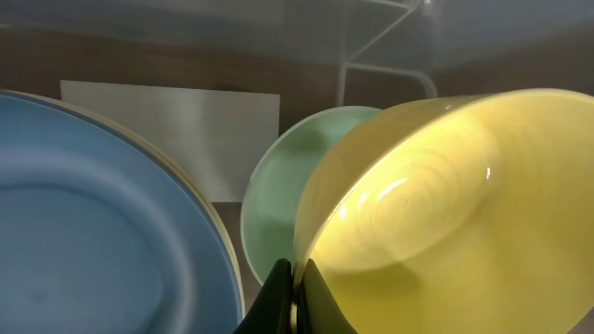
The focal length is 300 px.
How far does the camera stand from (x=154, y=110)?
0.592 feet

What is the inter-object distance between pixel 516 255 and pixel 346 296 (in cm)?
7.1

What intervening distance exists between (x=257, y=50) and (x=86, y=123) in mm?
107

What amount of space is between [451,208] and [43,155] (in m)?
0.182

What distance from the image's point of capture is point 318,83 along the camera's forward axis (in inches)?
7.91

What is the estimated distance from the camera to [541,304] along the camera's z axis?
0.116 m

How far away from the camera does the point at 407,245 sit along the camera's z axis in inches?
5.10

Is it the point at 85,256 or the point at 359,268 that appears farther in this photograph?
the point at 85,256

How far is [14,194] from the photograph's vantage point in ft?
0.492

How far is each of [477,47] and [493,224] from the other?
0.537ft

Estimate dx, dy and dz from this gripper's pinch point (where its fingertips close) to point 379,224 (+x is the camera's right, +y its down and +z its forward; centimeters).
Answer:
(3.4, -1.1, 2.8)

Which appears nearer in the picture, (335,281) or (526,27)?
(335,281)

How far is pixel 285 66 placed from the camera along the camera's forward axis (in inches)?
7.65

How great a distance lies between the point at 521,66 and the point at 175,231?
0.916 feet

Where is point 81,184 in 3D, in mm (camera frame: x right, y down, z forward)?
(-111, 8, 153)

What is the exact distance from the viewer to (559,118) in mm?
95

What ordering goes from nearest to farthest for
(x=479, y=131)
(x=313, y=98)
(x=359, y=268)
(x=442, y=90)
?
(x=479, y=131) → (x=359, y=268) → (x=313, y=98) → (x=442, y=90)

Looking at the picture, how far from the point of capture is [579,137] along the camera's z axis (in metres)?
0.099

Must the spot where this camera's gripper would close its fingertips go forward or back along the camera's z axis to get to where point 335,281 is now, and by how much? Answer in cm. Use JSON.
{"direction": "forward", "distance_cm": 2.8}

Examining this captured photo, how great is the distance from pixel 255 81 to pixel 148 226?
107 millimetres

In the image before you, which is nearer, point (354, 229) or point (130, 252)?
point (354, 229)

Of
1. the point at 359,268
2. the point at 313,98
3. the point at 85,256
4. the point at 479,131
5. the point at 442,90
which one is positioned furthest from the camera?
the point at 442,90

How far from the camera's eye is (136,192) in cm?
15.3

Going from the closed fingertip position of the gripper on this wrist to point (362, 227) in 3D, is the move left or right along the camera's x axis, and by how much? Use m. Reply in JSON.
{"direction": "right", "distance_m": 0.027}

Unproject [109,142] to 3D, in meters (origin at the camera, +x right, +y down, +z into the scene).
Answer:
(-0.080, -0.011, 0.126)

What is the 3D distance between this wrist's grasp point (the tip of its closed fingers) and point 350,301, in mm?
41

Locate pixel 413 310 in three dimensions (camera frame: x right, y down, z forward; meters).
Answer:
(0.048, 0.060, 0.126)
